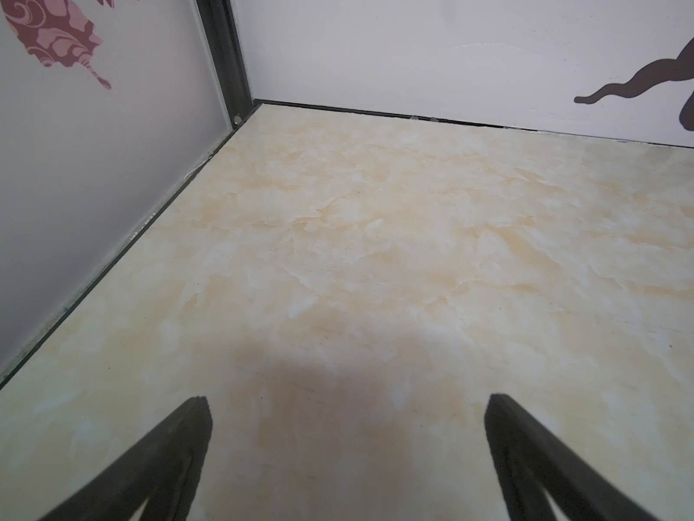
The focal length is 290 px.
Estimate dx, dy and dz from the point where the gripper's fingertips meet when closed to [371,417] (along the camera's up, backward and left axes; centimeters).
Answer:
(-3.3, -6.8, -1.6)

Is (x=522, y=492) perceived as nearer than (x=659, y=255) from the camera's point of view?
Yes

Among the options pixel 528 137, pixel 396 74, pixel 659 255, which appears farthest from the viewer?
pixel 396 74

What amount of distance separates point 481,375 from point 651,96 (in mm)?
408

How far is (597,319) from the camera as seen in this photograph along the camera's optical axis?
7.97 inches

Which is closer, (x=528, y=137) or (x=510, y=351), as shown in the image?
(x=510, y=351)

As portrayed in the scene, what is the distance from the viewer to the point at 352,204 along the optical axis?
27.3 centimetres

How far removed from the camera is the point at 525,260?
234mm

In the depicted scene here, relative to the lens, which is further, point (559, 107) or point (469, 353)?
point (559, 107)

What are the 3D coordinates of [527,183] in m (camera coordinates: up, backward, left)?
(0.074, -0.298, -0.185)

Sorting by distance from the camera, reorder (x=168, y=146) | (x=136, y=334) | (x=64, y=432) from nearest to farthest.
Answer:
(x=64, y=432), (x=136, y=334), (x=168, y=146)

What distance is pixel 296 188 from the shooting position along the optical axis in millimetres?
287

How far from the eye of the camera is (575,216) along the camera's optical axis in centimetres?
26.8

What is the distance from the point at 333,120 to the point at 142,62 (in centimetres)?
21.1

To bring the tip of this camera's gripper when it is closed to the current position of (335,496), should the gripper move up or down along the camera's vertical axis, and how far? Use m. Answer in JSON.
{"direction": "down", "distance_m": 0.057}

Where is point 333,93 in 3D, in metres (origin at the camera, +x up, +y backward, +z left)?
(0.228, -0.418, 0.020)

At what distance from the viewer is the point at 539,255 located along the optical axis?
23.8 centimetres

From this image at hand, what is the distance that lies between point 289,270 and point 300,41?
0.325 m

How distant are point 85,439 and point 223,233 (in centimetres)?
14.7

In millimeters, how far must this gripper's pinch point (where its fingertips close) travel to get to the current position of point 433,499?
86

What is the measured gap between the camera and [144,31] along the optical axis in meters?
0.281

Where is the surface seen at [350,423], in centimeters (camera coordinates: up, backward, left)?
(-8.3, -16.2, -0.2)

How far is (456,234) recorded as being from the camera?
0.252m

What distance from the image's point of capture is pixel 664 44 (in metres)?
0.311

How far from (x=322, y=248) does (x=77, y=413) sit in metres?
0.173

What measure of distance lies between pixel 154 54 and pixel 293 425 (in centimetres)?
36.0

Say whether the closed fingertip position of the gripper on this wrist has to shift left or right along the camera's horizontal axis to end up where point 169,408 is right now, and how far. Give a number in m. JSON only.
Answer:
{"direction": "left", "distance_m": 0.097}
